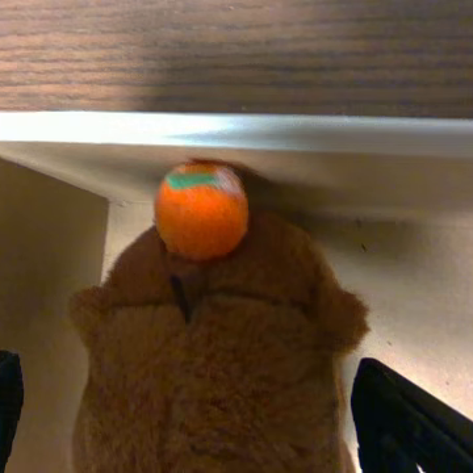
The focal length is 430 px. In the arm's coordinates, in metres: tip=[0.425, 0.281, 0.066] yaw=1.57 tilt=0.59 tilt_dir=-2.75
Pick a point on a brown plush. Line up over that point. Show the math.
Brown plush: pixel (213, 396)
Spot straight below the gripper: (180, 391)
Error right in the image ≈ 0.009 m
Error up in the image ≈ 0.001 m
Image right, in the arm's axes = (cos(yaw), sin(yaw)) = (cos(1.57), sin(1.57)) = (0.001, 1.000)
Image up, in the arm's axes = (-sin(yaw), cos(yaw)) = (-1.000, 0.001)
Move = error right · image right + error up · image up = 0.009 · (0.001, 1.000) + 0.001 · (-1.000, 0.001) = (-0.001, 0.009) m
New position = tip + move = (0.425, 0.281) + (-0.001, 0.009) = (0.424, 0.290) m
Distance to move = √((-0.001)² + 0.009²) = 0.009 m
Lined up to begin with (within 0.02 m)? 0.009 < 0.02, so yes
